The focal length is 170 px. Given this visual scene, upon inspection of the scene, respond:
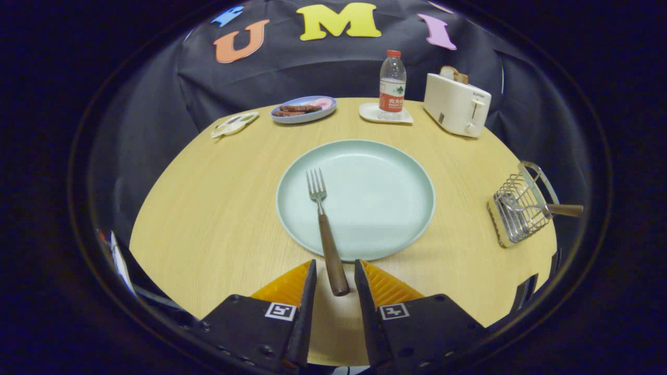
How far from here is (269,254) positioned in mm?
175

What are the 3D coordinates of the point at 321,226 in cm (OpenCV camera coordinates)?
(-1.8, 4.3, 17.5)

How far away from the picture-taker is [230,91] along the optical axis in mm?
553

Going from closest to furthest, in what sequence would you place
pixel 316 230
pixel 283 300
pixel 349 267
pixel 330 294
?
pixel 283 300 → pixel 330 294 → pixel 349 267 → pixel 316 230

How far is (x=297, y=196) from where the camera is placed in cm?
22.6

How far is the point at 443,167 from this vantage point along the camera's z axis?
261 mm

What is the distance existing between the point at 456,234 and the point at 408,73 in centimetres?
74.9

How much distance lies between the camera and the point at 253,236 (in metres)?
0.192

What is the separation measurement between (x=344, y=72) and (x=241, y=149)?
0.560m

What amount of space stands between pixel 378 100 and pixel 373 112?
183 millimetres

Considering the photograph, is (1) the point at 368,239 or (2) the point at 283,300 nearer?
(2) the point at 283,300

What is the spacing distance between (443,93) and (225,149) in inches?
23.51

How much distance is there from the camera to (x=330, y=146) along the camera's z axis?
27.0 centimetres

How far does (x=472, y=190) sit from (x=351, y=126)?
12.15 inches

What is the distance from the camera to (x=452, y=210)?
20.0 centimetres

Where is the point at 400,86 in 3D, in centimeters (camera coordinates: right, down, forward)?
(14.3, -27.7, 29.1)

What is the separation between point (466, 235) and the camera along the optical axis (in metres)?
0.169

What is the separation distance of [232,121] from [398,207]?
24.63 inches

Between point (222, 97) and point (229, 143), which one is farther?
point (222, 97)

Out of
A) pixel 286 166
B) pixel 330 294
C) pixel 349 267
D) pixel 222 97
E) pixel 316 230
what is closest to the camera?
pixel 330 294

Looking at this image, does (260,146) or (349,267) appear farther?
(260,146)

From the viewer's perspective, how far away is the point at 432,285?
5.23 inches

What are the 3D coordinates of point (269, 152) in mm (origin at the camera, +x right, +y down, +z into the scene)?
(-147, -95, 327)
